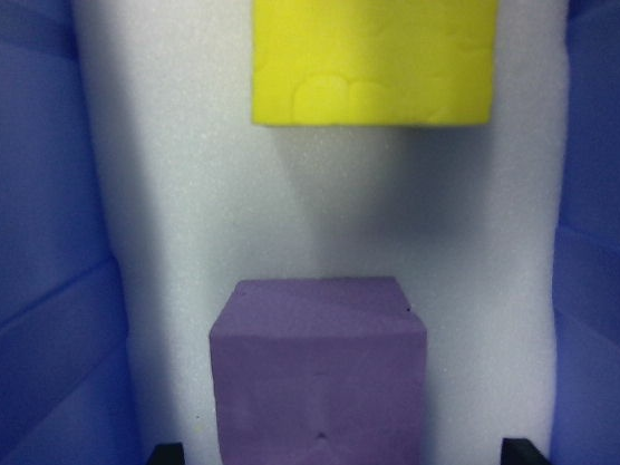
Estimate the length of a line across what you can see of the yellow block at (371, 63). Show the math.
Actual size ≈ 5.8 cm
Opposite edges: (252, 63), (492, 63)
Apparent size = 492 − 252 = 240 px
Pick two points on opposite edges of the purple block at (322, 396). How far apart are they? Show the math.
Actual size ≈ 5.9 cm
Opposite edges: (216, 400), (425, 394)
Apparent size = √((425 − 216)² + (400 − 394)²) = 209 px
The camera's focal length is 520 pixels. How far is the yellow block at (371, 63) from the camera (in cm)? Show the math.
Distance from the camera = focal length × actual size ÷ apparent size = 520 × 5.8 ÷ 240 = 12.6 cm
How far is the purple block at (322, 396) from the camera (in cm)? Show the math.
Distance from the camera = focal length × actual size ÷ apparent size = 520 × 5.9 ÷ 209 = 14.7 cm
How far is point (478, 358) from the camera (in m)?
0.204
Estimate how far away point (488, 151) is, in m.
0.187
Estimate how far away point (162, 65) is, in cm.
18.4
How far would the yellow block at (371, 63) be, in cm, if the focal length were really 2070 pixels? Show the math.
Distance from the camera = focal length × actual size ÷ apparent size = 2070 × 5.8 ÷ 240 = 50.0 cm
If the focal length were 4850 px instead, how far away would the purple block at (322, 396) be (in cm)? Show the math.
Distance from the camera = focal length × actual size ÷ apparent size = 4850 × 5.9 ÷ 209 = 136.9 cm
